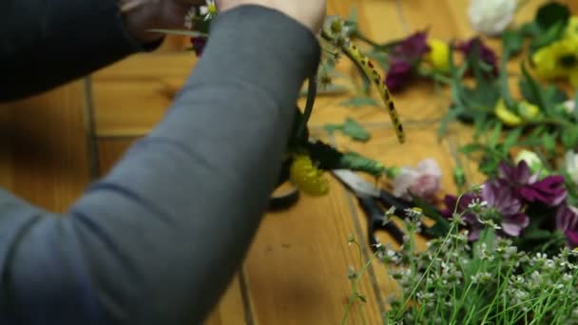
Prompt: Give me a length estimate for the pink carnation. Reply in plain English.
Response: I make the pink carnation about 0.06 metres.

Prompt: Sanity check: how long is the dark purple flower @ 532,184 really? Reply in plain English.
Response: around 0.08 metres

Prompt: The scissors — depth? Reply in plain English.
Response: Its depth is about 1.47 metres.

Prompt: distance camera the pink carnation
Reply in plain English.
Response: 1.48 metres or so.

